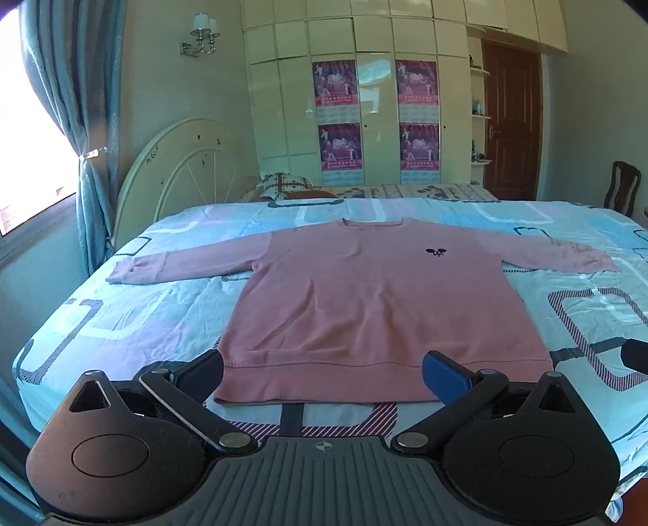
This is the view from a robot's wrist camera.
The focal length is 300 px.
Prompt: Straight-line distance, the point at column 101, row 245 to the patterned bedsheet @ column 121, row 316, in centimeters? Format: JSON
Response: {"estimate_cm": 58.1}

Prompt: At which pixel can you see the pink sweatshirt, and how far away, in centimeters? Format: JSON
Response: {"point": [376, 291], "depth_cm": 51.7}

